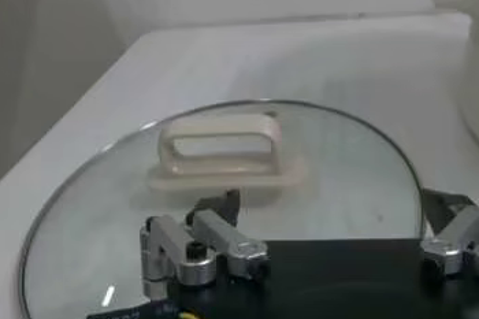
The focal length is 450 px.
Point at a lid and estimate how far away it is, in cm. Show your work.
Pixel: (351, 199)
Opposite edges: (23, 251), (399, 148)
Span in pixels = sqrt((399 - 23)^2 + (251 - 148)^2) = 390 px
Physical span ≈ 29.1 cm
Distance from the camera = focal length * physical span / span in pixels = 450 * 29.1 / 390 = 33.6 cm
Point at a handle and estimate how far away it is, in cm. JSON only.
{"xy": [236, 125], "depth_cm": 31.8}
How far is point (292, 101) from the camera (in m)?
0.460
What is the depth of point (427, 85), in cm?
47.8
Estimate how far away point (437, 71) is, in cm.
50.1
